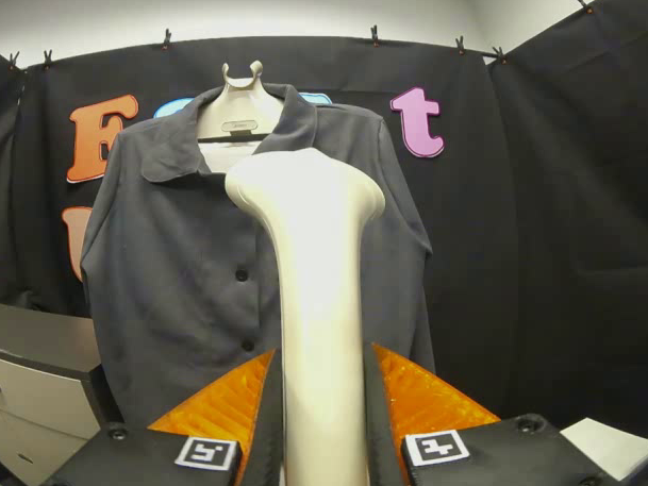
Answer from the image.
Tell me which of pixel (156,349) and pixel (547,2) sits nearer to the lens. pixel (156,349)
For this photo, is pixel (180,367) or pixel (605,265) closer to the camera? pixel (180,367)
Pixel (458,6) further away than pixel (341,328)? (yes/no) Yes.
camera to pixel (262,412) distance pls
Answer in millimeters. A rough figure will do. 96
